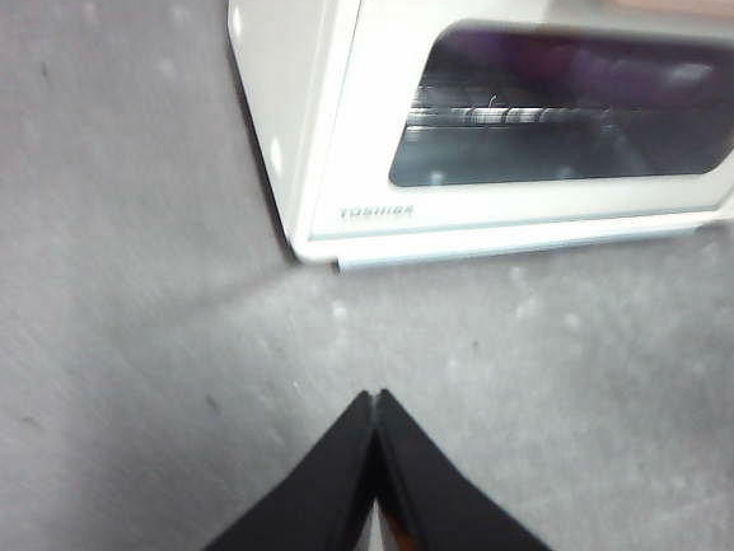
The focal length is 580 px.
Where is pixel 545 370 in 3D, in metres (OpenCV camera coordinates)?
(0.101, 0.054, 0.327)

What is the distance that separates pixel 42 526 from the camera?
0.23 m

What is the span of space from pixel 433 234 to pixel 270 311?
0.10 m

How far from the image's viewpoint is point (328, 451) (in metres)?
0.10

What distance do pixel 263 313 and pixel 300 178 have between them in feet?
0.26

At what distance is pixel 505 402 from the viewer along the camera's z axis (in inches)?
12.15

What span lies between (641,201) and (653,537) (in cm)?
19.2

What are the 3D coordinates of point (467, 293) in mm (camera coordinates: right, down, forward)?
(61, 11, 350)

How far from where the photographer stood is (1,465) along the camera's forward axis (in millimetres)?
237

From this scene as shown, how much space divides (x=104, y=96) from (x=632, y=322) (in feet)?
1.22

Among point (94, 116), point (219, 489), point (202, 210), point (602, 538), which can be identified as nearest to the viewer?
point (219, 489)

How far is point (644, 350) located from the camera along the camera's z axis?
35.4 cm

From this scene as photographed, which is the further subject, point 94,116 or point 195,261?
point 94,116

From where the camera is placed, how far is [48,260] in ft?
0.98

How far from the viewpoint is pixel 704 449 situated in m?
0.32

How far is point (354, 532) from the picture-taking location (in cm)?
9.3

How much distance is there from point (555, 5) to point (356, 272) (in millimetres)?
175

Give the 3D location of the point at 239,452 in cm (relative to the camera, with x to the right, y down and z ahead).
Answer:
(-5.7, 7.9, 26.1)

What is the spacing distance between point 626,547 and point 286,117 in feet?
0.86

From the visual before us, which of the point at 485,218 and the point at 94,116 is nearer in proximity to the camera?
the point at 485,218

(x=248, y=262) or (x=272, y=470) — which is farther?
(x=248, y=262)

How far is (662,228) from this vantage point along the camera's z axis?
38.3 centimetres

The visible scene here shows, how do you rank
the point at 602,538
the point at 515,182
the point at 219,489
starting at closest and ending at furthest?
the point at 219,489
the point at 602,538
the point at 515,182
